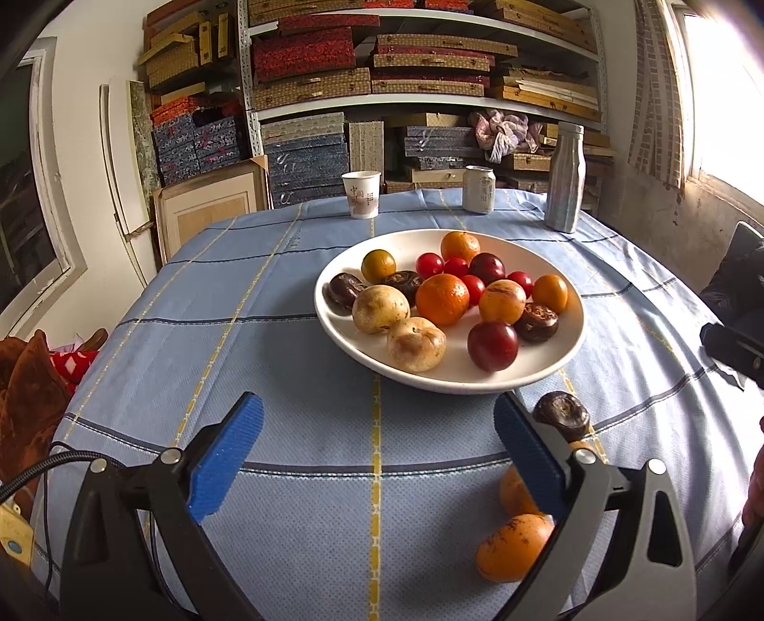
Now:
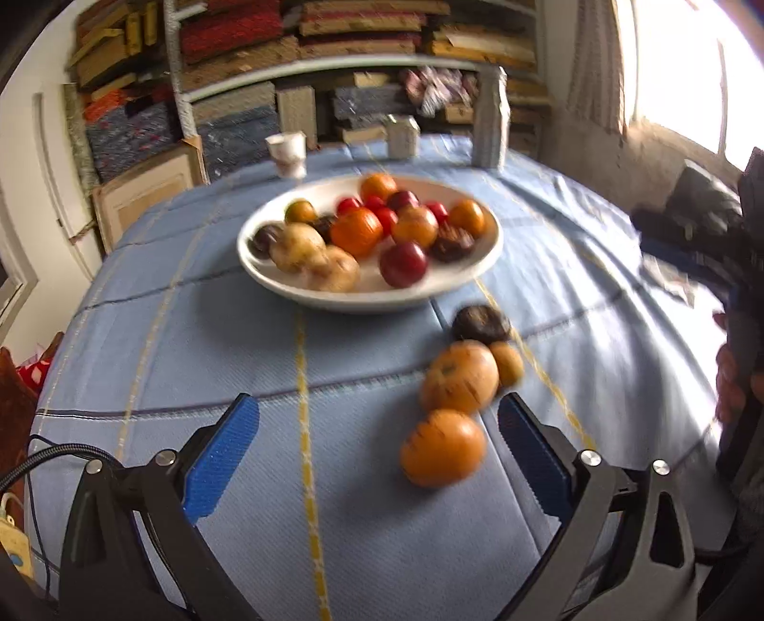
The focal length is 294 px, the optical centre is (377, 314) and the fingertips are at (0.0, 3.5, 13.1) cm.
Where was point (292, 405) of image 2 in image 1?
[363, 484]
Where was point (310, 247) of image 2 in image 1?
[397, 314]
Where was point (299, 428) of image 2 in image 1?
[369, 510]
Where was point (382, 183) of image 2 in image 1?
[466, 243]
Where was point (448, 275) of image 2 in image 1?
[534, 360]
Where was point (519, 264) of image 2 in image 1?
[594, 345]
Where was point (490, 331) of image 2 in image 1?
[571, 424]
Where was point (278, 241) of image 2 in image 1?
[361, 299]
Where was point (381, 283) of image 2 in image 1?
[466, 360]
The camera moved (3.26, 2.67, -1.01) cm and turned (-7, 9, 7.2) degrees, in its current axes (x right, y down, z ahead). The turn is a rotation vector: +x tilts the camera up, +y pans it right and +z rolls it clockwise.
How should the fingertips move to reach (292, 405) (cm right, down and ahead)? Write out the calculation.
Same point in image 1: (363, 484)
Lens distortion: too large to triangulate
Depth ≈ 17.6 cm
Right of the camera ≈ -5.4 cm
Down from the camera ≈ 5.8 cm
Offset = (right, down, depth) − fingertips = (-5.4, 5.8, 17.6) − (0.0, 3.5, 13.1) = (-5.4, 2.3, 4.5) cm
Between the fingers? no
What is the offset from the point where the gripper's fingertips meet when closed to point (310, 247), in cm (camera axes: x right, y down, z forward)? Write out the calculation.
Same point in image 1: (397, 314)
Lens distortion: too large to triangulate
Depth ≈ 23.2 cm
Right of the camera ≈ -5.5 cm
Down from the camera ≈ -5.5 cm
Offset = (right, down, depth) − fingertips = (-5.5, -5.5, 23.2) − (0.0, 3.5, 13.1) = (-5.5, -9.0, 10.1) cm
Between the fingers? no
